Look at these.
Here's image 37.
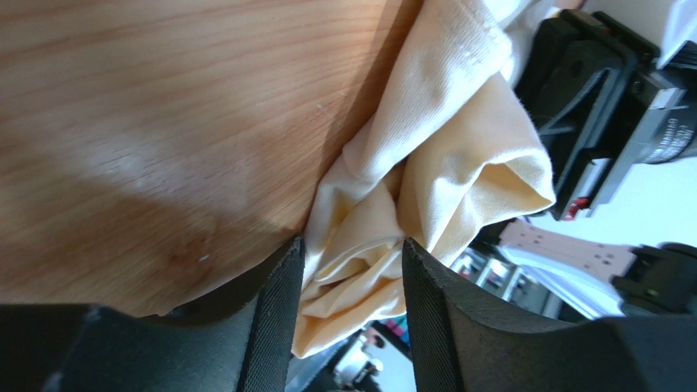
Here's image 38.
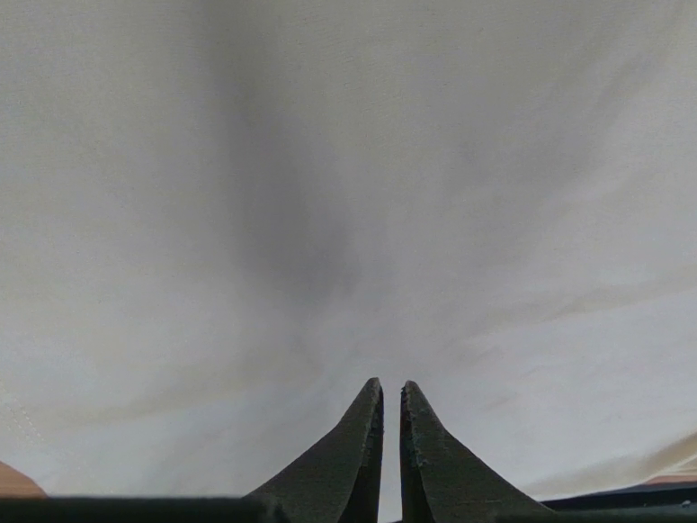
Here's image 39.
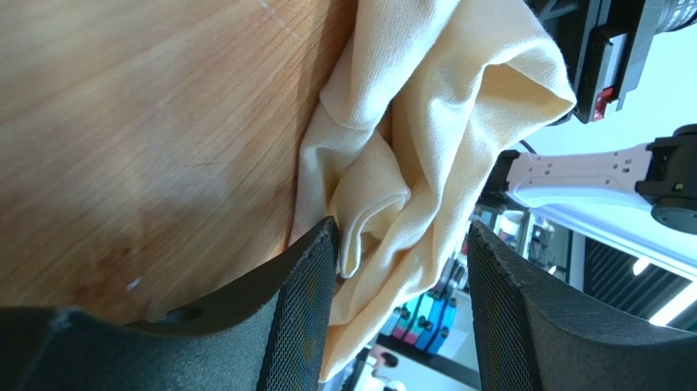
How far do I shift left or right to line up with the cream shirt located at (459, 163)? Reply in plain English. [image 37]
Roughly 3.7 centimeters to the right for the cream shirt located at (459, 163).
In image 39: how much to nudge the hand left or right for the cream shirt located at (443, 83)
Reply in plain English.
Approximately 1.1 centimeters to the right.
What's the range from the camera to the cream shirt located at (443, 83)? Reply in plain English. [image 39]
That's 11.6 centimeters.
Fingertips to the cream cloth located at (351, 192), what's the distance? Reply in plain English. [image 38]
5.2 centimeters from the fingertips.
